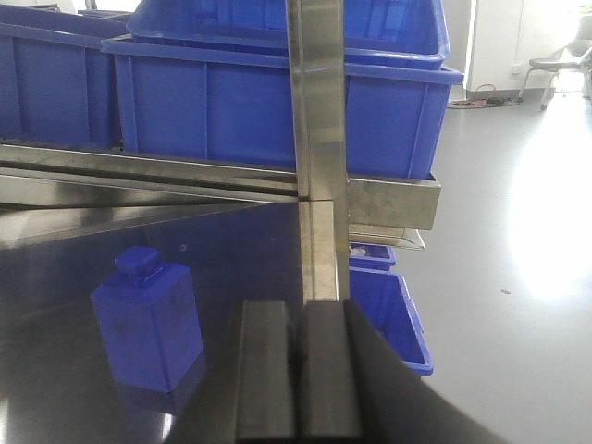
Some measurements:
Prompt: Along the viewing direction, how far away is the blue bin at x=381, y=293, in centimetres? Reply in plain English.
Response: The estimated depth of the blue bin at x=381, y=293 from the camera is 113.2 centimetres.

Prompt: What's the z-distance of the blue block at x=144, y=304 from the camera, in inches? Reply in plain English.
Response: The distance between the lens and the blue block at x=144, y=304 is 10.7 inches.

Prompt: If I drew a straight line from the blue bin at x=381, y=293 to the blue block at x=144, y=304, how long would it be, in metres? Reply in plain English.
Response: The straight-line distance between the blue bin at x=381, y=293 and the blue block at x=144, y=304 is 0.925 metres.

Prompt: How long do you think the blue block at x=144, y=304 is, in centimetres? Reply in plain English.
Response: The object referred to as the blue block at x=144, y=304 is roughly 9.4 centimetres long.

